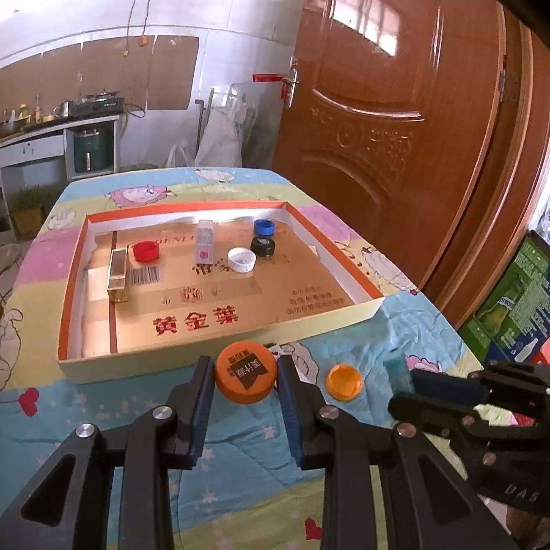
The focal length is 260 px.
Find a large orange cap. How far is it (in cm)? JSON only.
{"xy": [246, 371], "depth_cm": 11.6}
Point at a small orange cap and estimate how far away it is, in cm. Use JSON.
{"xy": [345, 381], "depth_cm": 19.3}
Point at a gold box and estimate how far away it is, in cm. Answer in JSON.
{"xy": [117, 275], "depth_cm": 22.3}
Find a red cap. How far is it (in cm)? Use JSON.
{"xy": [144, 251], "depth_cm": 26.5}
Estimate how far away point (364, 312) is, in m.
0.244
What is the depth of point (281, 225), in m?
0.380
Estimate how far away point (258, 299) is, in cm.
25.7
